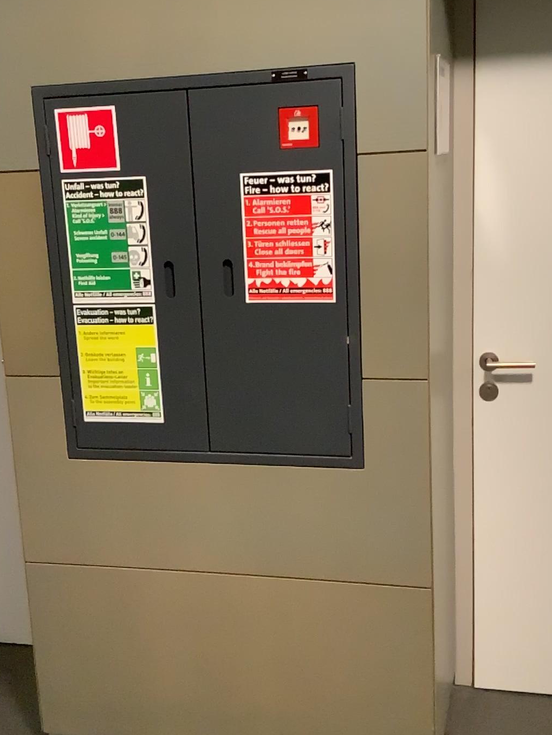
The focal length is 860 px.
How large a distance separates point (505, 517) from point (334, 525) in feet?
2.20

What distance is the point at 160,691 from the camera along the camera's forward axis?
7.58ft

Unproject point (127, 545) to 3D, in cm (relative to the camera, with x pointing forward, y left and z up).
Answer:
(222, 38, -45)

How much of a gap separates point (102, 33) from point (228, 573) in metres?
1.32

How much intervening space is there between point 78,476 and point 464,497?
3.62 ft

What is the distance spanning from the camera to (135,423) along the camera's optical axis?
6.99 ft

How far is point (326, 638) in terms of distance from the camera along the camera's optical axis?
2.17 metres

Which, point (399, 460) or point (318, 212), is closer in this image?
point (318, 212)

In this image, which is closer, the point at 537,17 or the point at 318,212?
the point at 318,212

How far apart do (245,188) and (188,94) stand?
0.80 ft

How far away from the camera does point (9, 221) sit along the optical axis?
201cm

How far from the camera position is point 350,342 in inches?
76.2

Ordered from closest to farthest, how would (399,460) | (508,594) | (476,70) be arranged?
(399,460) < (476,70) < (508,594)

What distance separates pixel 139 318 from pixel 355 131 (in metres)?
0.67

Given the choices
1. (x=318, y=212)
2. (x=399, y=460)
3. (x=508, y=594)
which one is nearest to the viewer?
(x=318, y=212)

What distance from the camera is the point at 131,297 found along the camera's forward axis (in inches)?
80.4

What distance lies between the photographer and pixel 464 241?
92.4 inches

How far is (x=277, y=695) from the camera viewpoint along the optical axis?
2.24m

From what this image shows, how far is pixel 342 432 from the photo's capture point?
6.65 ft

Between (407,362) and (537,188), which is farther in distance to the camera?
(537,188)

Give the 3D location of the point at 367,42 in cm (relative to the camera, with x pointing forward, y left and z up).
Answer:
(178, -19, 68)

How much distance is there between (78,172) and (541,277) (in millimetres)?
1239

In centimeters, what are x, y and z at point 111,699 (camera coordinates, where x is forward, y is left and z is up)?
(235, 44, -89)
